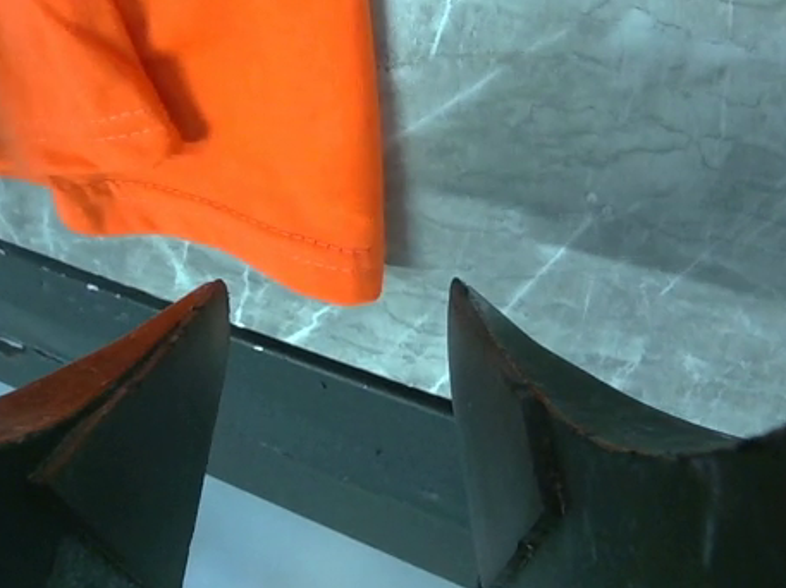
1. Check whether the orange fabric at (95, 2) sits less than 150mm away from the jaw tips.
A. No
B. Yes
B
